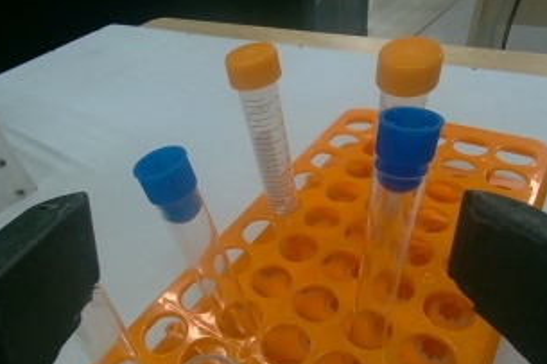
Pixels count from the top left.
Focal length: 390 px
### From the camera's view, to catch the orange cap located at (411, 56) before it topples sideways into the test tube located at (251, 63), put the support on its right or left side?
left

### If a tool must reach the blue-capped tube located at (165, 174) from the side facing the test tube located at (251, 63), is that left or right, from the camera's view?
right

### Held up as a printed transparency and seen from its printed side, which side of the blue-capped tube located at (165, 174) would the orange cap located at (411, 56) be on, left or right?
right

